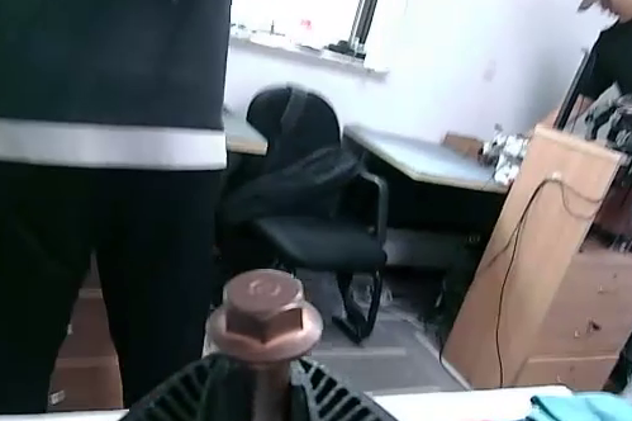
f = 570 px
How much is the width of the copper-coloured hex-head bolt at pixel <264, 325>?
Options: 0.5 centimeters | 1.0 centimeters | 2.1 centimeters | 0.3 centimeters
2.1 centimeters
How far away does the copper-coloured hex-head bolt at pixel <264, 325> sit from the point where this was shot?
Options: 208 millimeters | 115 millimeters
115 millimeters
